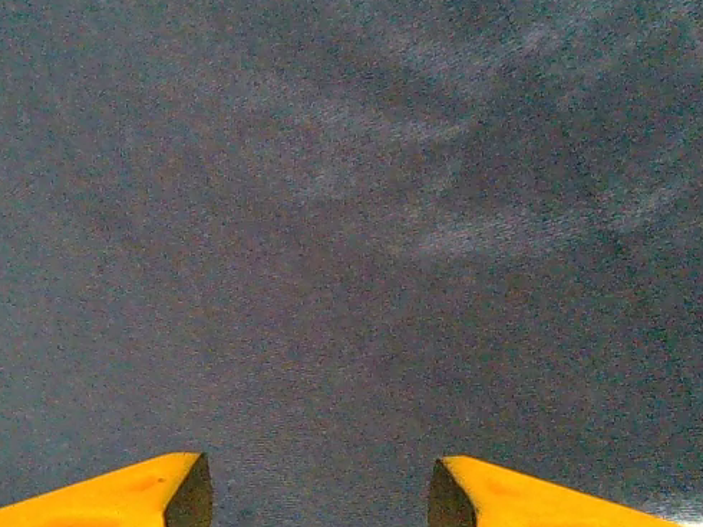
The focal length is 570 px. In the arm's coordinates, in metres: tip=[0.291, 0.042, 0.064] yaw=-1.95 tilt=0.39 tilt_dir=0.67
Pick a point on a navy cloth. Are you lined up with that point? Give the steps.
Navy cloth: pixel (323, 211)
Spot straight below the gripper: (390, 362)
Offset right in the image ≈ -0.018 m
Offset up in the image ≈ 0.037 m
Image right, in the arm's axes = (cos(yaw), sin(yaw)) = (cos(-1.95), sin(-1.95)) = (-0.370, -0.929)
Image up, in the arm's axes = (-sin(yaw), cos(yaw)) = (0.929, -0.370)
Move = offset right × image right + offset up × image up = -0.018 × (-0.370, -0.929) + 0.037 × (0.929, -0.370) = (0.041, 0.003) m
Goal = tip + move = (0.291, 0.042) + (0.041, 0.003) = (0.332, 0.045) m
Length of the move = √(0.041² + 0.003²) = 0.041 m
Lined up (within 0.02 m)? 0.041 ≥ 0.02, so no
